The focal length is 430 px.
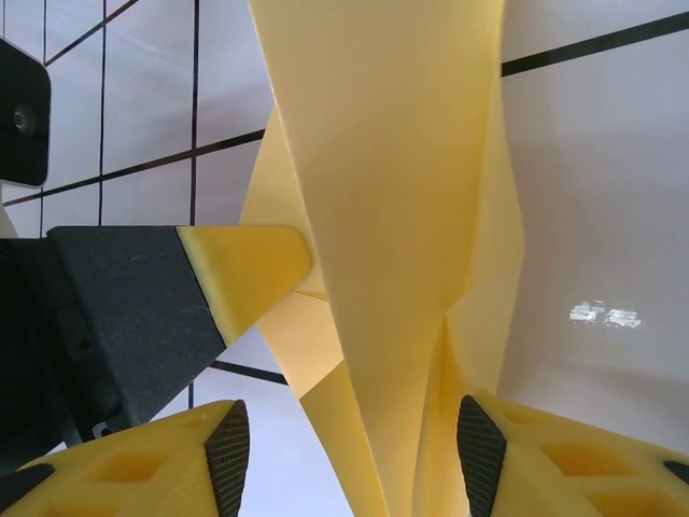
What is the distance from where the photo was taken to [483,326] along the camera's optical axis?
0.396ft

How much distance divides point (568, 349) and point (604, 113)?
60 millimetres

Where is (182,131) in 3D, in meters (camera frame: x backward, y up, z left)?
(-0.213, 0.066, 0.081)

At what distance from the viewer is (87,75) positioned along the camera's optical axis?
28.1 cm

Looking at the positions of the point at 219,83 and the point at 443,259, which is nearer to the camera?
the point at 443,259

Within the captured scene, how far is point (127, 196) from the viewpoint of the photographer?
24.6 centimetres

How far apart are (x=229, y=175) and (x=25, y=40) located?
1.012ft

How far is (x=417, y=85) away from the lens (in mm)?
113

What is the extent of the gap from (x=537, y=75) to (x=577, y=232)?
44 mm

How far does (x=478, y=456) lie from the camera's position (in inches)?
3.16

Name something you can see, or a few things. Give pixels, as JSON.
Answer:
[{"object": "folded paper plane", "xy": [398, 162]}]

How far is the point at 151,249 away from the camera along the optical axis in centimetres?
11.3

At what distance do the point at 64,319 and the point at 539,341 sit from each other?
0.130 metres

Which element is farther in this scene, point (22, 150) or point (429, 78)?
point (22, 150)

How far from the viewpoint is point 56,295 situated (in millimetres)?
116

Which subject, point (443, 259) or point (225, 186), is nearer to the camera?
point (443, 259)

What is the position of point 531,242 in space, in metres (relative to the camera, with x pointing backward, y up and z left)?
(-0.114, 0.005, -0.050)

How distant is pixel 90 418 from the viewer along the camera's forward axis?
0.122 m
